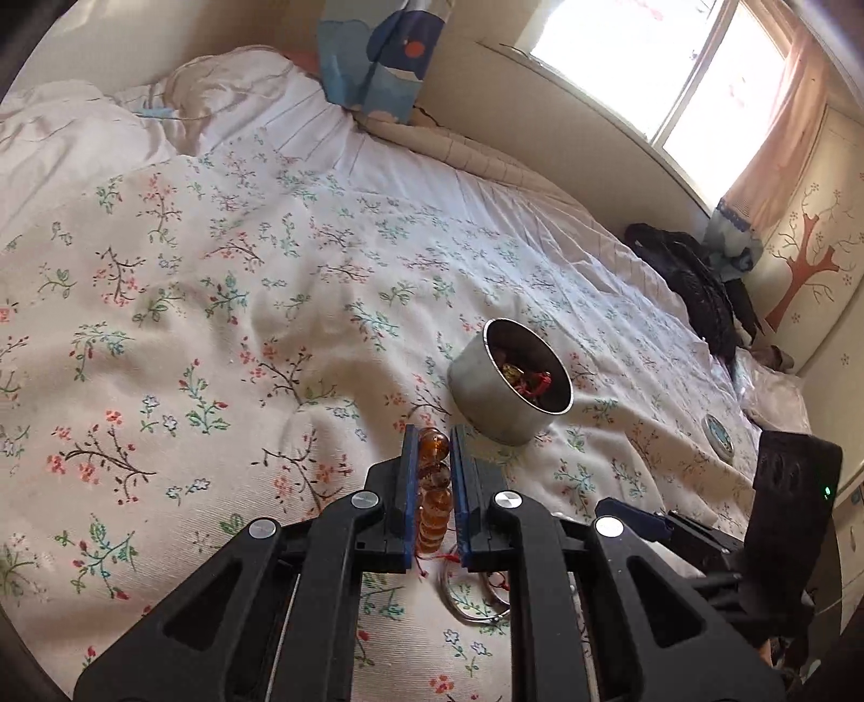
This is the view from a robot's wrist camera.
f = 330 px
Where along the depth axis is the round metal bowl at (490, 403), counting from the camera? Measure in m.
Roughly 0.239 meters from the viewpoint.
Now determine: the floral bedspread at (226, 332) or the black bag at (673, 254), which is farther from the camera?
The more distant is the black bag.
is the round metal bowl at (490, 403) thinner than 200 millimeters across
Yep.
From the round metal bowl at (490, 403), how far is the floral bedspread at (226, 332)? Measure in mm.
Roughly 198 millimeters in a straight line.
